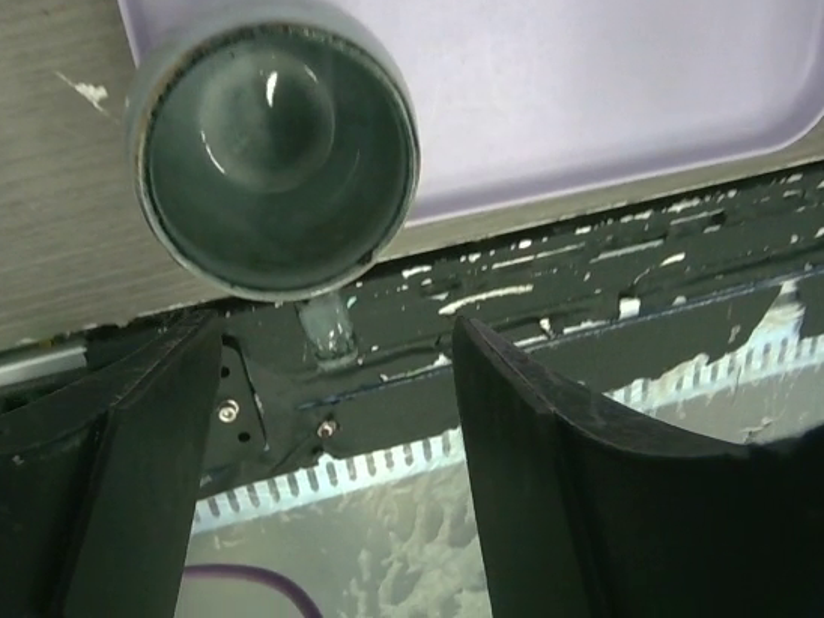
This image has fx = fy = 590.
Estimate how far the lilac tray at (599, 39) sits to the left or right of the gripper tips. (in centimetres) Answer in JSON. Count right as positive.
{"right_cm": 11.3}
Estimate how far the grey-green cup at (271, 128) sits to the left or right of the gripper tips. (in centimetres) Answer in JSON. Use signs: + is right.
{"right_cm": -2.7}
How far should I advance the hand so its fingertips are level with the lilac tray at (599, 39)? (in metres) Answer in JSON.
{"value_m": 0.154}
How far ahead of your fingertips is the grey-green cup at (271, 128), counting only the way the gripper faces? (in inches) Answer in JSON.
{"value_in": 4.4}
